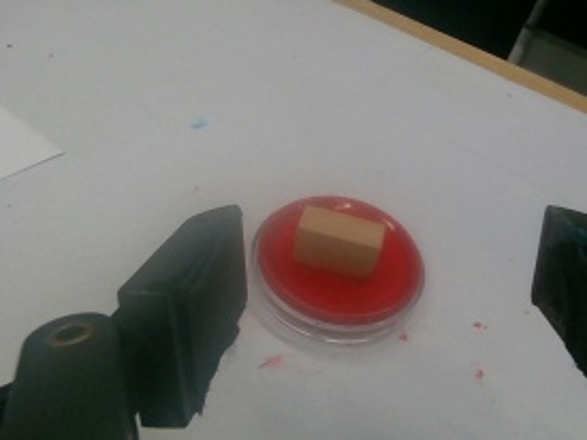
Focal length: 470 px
Query: For my lab report, what is the width of the small pale wooden block at <336, 238>?
Result: Roughly 0.034 m.
Query: How far back from the lens is the small pale wooden block at <336, 238>?
Result: Roughly 0.187 m.
